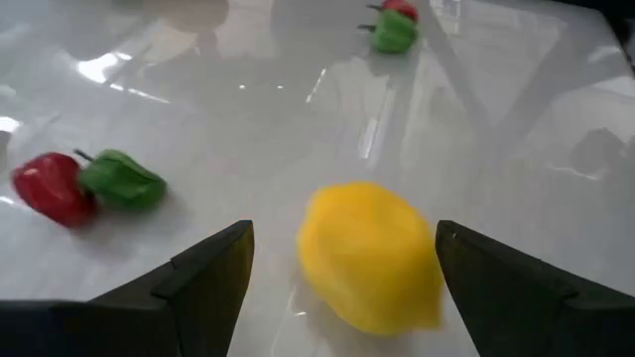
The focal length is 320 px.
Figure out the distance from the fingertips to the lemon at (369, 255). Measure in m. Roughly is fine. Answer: 0.01
